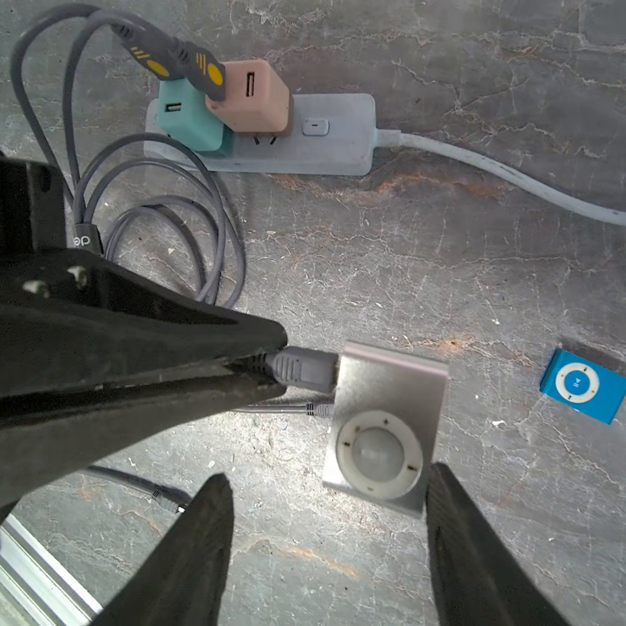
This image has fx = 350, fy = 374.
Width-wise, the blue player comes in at 1.1 inches.
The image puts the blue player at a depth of 8.3 inches.
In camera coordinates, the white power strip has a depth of 9.2 inches.
